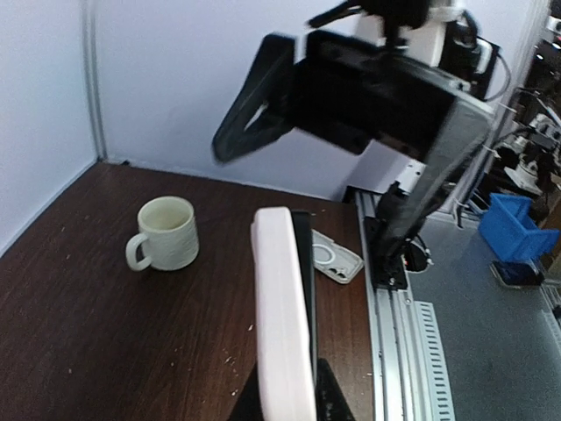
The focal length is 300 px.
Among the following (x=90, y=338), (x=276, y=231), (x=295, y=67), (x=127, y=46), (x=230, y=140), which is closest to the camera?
(x=276, y=231)

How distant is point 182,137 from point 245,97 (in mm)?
640

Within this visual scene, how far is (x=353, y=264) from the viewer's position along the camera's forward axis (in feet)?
1.747

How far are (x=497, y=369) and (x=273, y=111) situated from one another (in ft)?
1.746

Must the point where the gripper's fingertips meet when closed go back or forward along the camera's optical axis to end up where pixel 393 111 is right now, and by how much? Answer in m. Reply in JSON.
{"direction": "forward", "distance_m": 0.055}

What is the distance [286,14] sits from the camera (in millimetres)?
503

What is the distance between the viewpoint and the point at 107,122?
2.257 feet

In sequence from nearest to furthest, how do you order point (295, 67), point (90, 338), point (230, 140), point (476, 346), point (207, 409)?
point (230, 140) < point (295, 67) < point (207, 409) < point (90, 338) < point (476, 346)

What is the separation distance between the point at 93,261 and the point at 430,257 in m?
0.665

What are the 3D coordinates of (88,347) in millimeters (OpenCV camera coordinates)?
(-280, 181, 323)

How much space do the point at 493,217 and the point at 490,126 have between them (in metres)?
0.683

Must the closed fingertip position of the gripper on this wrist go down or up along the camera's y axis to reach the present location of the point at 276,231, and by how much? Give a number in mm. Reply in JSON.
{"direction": "up", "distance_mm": 49}

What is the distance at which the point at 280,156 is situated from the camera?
707 millimetres

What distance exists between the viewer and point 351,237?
0.600m

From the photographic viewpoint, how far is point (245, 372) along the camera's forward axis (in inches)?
13.83

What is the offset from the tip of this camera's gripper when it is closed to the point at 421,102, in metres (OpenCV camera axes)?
(0.066, -0.112, 0.038)

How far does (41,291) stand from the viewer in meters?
0.365

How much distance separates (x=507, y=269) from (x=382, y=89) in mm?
663

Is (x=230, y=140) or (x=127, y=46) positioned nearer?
(x=230, y=140)

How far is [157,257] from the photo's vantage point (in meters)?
0.437

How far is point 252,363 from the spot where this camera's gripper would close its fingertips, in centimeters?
30.8

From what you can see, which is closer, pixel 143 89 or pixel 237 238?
pixel 237 238

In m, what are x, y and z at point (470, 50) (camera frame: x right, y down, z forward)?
(0.160, -0.148, 0.196)

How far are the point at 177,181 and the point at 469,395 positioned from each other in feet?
2.383

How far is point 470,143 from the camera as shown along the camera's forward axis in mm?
111

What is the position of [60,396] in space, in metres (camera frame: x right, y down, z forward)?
(-0.298, 0.231, 0.256)

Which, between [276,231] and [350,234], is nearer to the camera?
[276,231]
